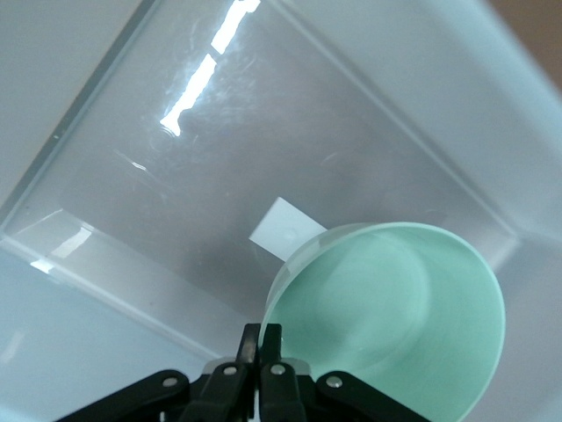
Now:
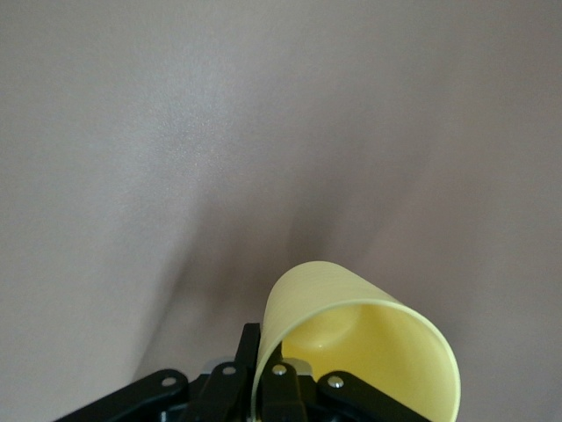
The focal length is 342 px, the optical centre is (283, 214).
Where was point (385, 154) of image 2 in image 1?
out of view
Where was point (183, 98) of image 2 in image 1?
out of view
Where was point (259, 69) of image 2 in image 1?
out of view
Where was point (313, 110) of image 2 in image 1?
out of view
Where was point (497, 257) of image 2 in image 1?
out of view
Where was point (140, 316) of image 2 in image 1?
out of view
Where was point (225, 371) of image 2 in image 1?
on the gripper
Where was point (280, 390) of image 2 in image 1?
on the gripper
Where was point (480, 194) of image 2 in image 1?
out of view
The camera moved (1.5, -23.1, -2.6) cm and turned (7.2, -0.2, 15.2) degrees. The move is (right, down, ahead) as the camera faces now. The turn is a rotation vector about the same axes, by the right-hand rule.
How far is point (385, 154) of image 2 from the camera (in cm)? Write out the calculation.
In image 1: out of view, so can't triangulate
Estimated depth ~ 22.8 cm
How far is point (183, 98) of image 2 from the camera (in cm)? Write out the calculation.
In image 1: out of view, so can't triangulate
Estimated depth ~ 20.0 cm
